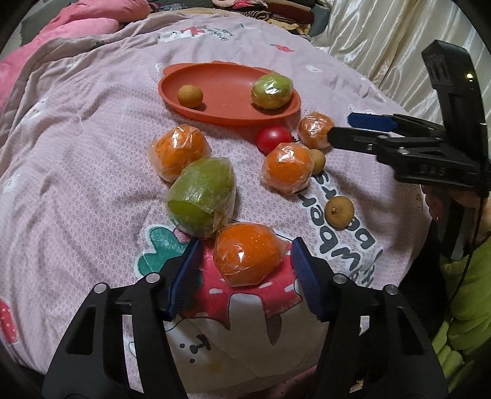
Does a band rising from the image's bottom edge touch the green fruit located at (200, 200) before it touches the red tomato located at (270, 136)? -> Yes
In the camera view, does sliding the green fruit located at (200, 200) away from the small brown fruit located at (340, 209) mean moving it left or right? -> Left
Does moving the small brown fruit located at (340, 209) to the image centre require decreasing its x-coordinate? -> Yes
Would `dist(the red tomato located at (270, 136)) < dist(the green fruit located at (200, 200))` evaluate to true, with dist measured from the camera? -> No
Would the green fruit located at (200, 200) need a longer hook than the red tomato located at (270, 136) to pull it in to the camera? -> No
